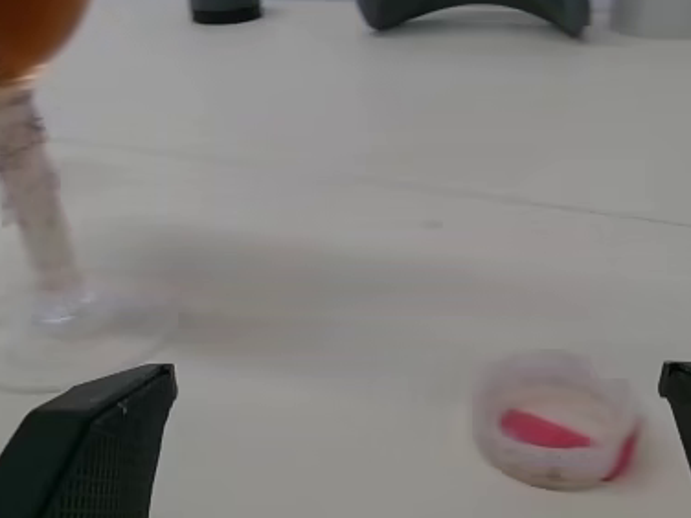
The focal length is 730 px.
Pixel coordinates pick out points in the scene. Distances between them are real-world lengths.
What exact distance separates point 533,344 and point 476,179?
0.414 feet

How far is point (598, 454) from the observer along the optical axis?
0.579 feet

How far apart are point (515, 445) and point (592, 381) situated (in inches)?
1.46

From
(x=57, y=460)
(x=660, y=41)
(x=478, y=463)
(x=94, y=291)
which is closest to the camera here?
(x=57, y=460)

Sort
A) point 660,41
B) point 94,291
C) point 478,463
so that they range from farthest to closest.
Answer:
point 660,41 → point 94,291 → point 478,463

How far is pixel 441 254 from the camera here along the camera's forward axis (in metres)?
0.269

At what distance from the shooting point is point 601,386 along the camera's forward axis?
0.648 feet

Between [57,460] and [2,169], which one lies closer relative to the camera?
[57,460]

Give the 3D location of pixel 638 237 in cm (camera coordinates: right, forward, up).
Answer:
(11.1, 27.2, 0.8)

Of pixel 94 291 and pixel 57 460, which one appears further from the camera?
pixel 94 291

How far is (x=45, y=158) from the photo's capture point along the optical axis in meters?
0.206

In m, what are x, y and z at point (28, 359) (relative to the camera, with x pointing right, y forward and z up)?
(-0.101, 0.228, -0.032)

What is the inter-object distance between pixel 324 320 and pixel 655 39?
0.385m

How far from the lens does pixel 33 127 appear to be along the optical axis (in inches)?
7.88

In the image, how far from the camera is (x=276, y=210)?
0.310 metres

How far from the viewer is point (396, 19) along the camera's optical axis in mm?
547

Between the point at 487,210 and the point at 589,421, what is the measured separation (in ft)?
0.421

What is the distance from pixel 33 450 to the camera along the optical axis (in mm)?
69

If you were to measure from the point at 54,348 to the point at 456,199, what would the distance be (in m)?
0.170

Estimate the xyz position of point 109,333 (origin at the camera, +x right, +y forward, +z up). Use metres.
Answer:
(-0.078, 0.238, -0.025)

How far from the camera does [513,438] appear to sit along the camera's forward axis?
7.26 inches

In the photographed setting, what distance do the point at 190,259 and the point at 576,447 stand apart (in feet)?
0.522

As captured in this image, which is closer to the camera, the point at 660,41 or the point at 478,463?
the point at 478,463
